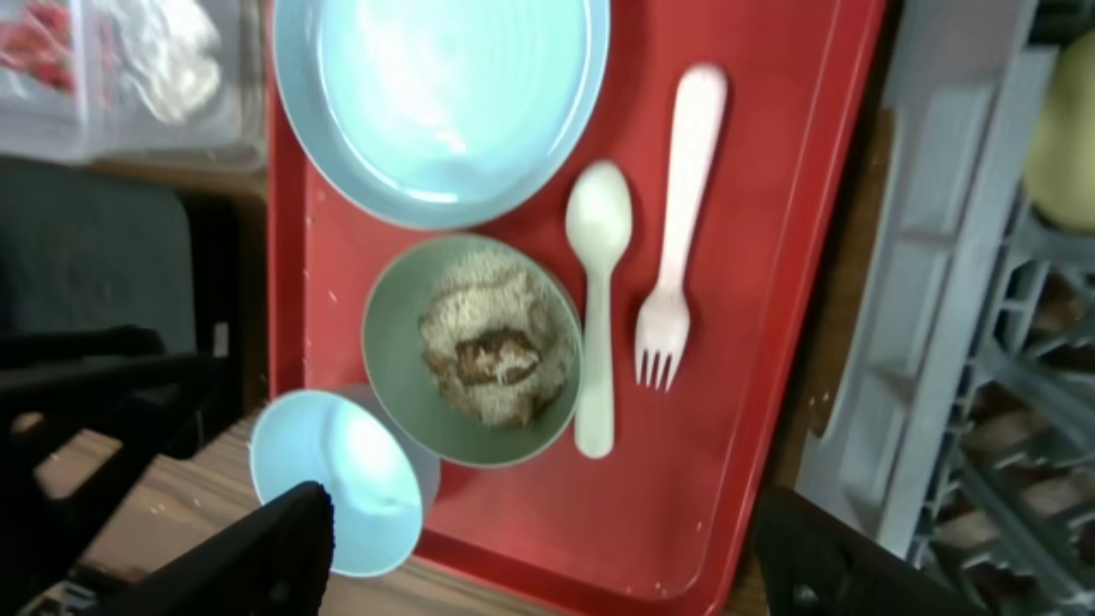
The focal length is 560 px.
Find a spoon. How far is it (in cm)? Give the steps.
Position in the image: (599, 207)
Edges: (599, 161), (599, 457)
Apparent size = 457 − 161 = 296 px
Actual size ≈ 16.0 cm
Distance = focal length × actual size ÷ apparent size = 560 × 16.0 ÷ 296 = 30.3 cm
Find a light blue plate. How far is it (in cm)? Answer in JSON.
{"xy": [438, 88], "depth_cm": 29.5}
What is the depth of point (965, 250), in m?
0.158
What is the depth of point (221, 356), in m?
0.361
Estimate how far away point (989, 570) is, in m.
0.258
